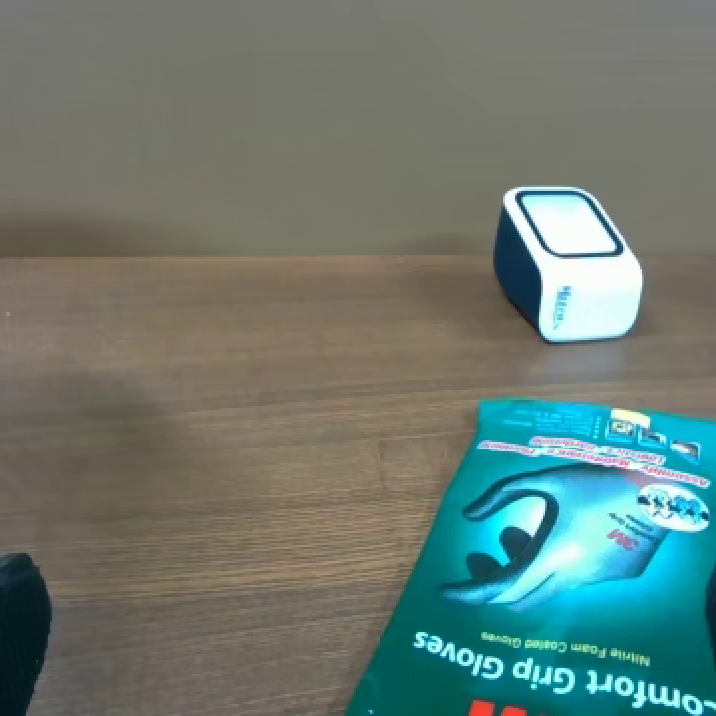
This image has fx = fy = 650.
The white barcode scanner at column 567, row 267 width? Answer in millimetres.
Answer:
around 112 mm
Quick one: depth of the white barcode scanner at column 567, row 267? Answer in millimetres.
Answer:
around 479 mm
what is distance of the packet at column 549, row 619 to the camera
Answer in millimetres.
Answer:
around 258 mm
